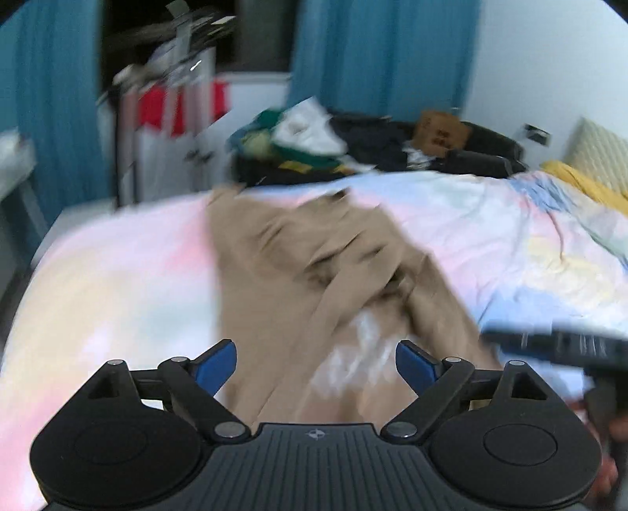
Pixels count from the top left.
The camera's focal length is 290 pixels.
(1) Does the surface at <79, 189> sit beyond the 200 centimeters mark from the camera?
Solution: no
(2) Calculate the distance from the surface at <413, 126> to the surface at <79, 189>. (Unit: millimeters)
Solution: 2144 millimeters
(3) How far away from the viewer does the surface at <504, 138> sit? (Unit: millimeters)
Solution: 1412 millimeters
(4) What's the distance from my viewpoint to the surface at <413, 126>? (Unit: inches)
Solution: 67.8 inches
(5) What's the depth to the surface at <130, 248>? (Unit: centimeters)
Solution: 31.8 centimeters
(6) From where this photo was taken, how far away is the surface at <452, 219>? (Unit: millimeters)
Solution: 506 millimeters
